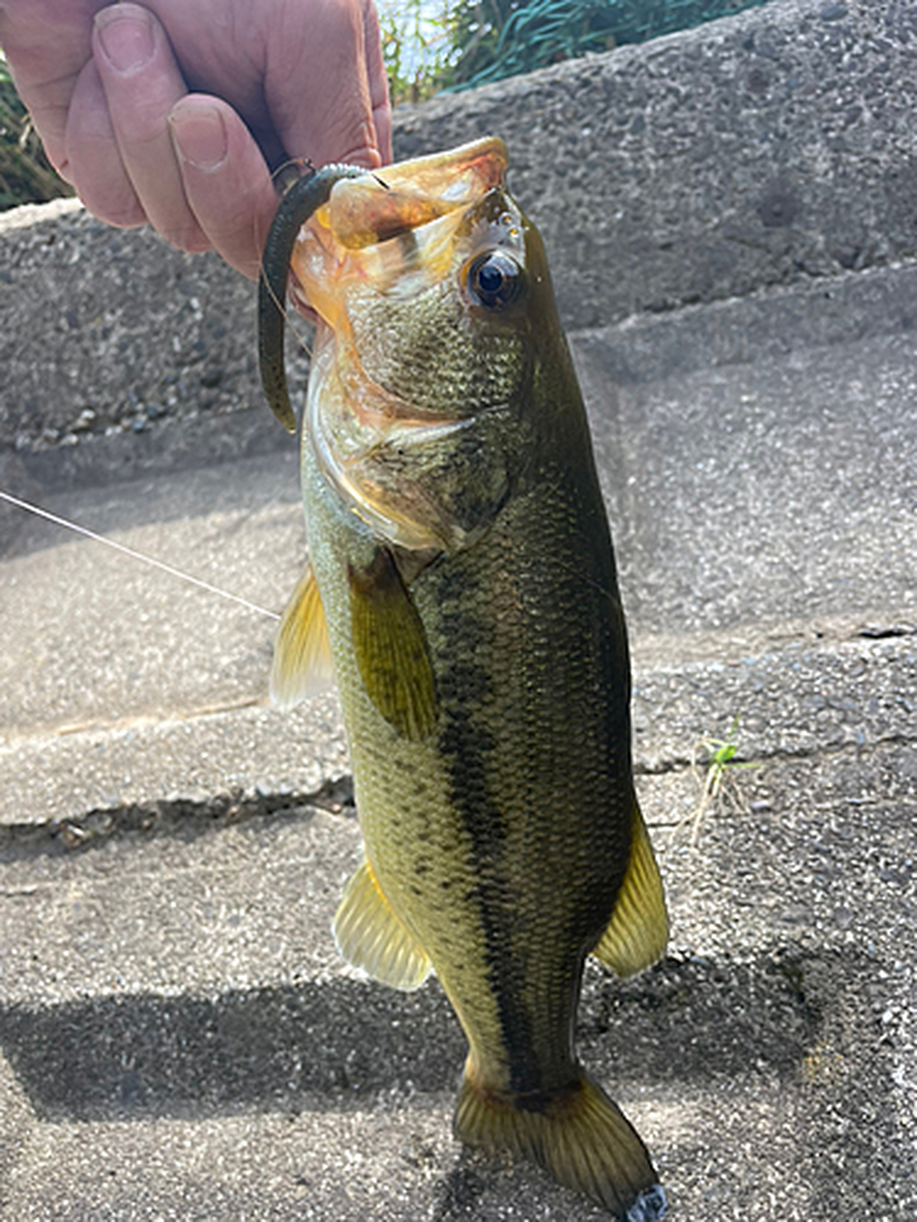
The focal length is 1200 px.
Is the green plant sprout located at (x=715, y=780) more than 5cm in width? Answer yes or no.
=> No
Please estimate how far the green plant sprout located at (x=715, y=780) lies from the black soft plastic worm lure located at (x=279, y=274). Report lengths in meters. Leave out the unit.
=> 0.273
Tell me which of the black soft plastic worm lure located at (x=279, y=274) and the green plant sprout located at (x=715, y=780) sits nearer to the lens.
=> black soft plastic worm lure
